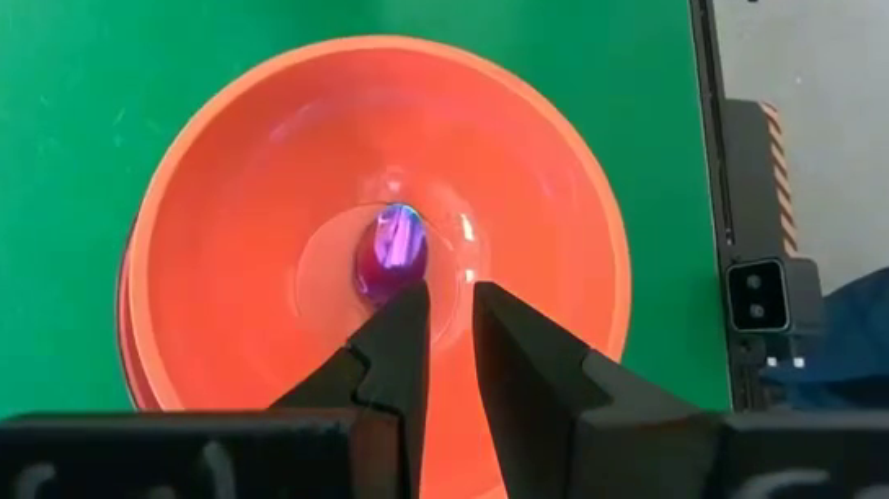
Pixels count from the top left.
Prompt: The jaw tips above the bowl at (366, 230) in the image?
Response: No.

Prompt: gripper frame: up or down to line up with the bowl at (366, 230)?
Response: Down.

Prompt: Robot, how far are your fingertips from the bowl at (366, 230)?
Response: 24.1 cm.

